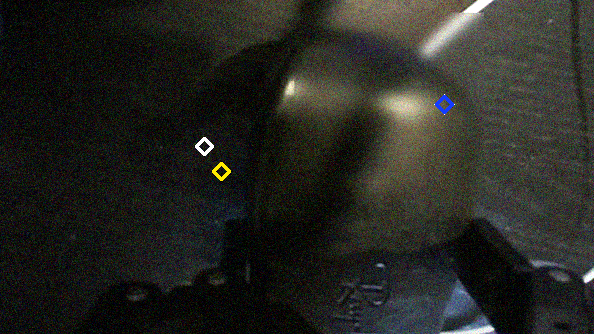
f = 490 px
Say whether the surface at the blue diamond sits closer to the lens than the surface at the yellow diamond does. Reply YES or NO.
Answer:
YES.
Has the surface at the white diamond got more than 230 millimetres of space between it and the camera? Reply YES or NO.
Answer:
NO.
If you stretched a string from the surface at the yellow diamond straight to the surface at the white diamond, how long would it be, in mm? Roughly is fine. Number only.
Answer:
12
